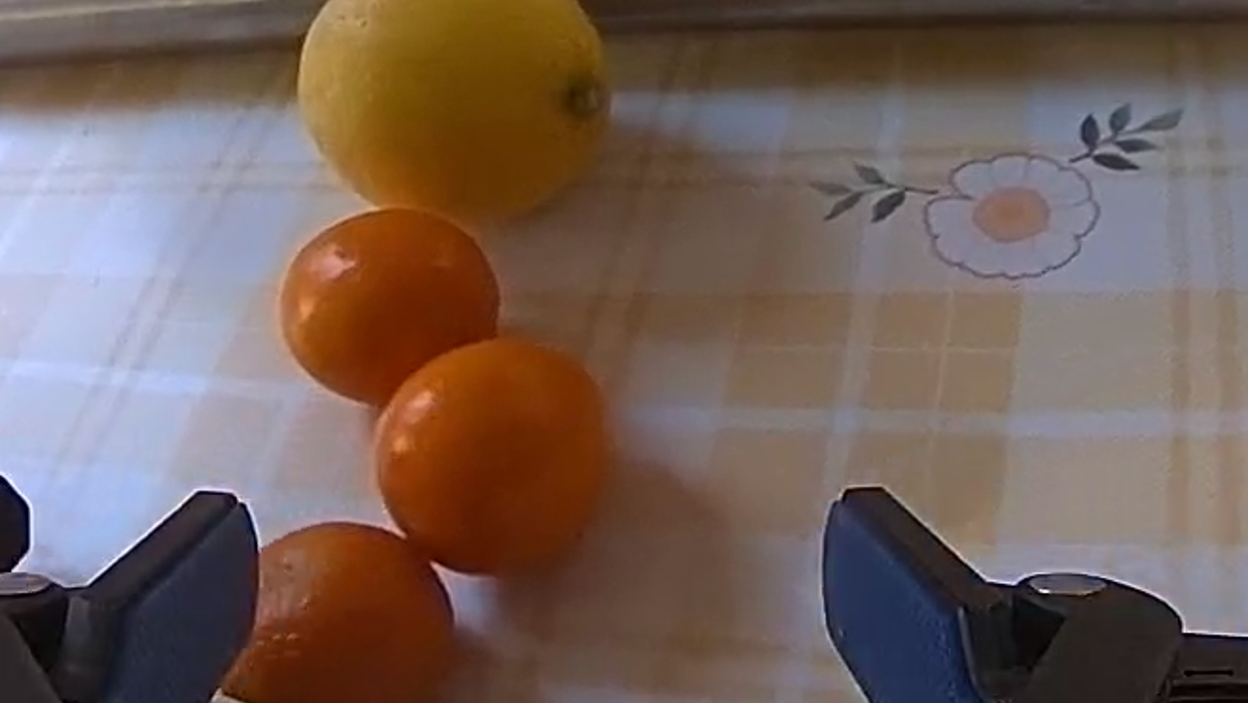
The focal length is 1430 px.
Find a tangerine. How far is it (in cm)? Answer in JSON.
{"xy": [491, 453], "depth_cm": 21.0}
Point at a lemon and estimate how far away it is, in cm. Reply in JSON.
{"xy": [449, 78], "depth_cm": 25.5}
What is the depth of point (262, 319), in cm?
28.7
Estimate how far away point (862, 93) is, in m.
0.279
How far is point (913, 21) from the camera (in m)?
0.276
